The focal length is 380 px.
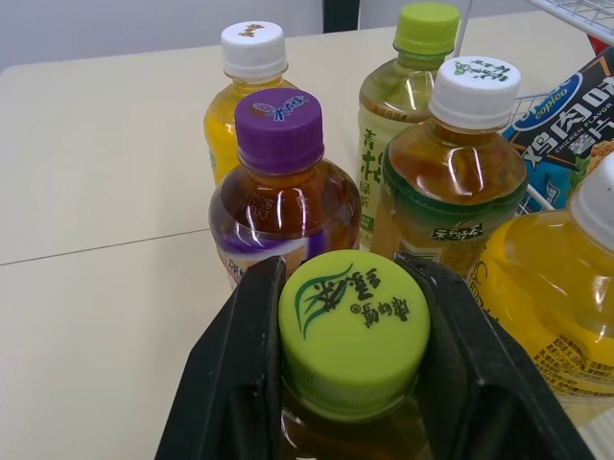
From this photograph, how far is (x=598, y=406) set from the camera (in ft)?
0.404

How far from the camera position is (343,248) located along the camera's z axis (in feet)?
0.486

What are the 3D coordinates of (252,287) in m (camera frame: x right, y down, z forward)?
(-0.012, 0.012, 0.078)

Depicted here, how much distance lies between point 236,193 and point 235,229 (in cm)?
1.4

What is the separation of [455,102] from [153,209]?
0.261m

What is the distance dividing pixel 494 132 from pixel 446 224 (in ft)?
0.130

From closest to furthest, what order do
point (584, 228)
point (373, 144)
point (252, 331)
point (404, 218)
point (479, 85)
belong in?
point (252, 331) → point (584, 228) → point (479, 85) → point (404, 218) → point (373, 144)

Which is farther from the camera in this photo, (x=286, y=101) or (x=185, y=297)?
(x=185, y=297)

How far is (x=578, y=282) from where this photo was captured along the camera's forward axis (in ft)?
0.349

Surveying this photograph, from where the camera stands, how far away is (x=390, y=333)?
70mm

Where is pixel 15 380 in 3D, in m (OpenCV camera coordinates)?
(-0.171, 0.088, 0.217)

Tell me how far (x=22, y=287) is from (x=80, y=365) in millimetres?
89

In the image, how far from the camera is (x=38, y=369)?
22.2cm

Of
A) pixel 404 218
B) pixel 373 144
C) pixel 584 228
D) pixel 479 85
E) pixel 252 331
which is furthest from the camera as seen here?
pixel 373 144

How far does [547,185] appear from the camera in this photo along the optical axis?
0.251 metres

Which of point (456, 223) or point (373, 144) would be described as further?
point (373, 144)

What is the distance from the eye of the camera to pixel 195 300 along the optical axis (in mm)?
253

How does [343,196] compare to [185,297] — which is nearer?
[343,196]

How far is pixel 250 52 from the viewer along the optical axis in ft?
0.545

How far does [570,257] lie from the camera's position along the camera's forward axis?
0.108m

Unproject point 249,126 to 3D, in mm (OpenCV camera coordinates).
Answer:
(-18, -32, 118)

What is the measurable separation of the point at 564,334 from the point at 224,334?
0.100m

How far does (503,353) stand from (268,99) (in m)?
0.103
